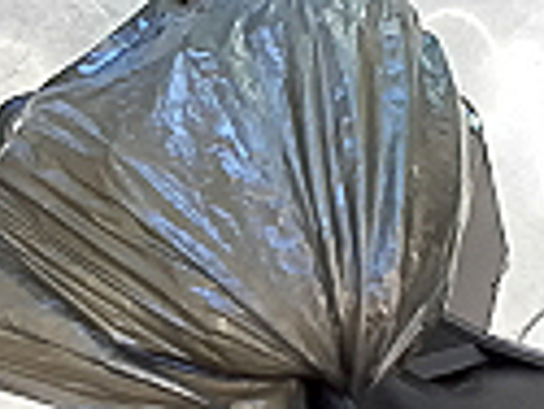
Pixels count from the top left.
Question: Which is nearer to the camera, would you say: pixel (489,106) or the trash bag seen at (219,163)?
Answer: the trash bag seen at (219,163)

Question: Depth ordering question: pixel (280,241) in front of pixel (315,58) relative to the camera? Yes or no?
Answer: yes

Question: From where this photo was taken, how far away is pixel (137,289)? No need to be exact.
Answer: around 5 in

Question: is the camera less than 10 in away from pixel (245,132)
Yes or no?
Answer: yes

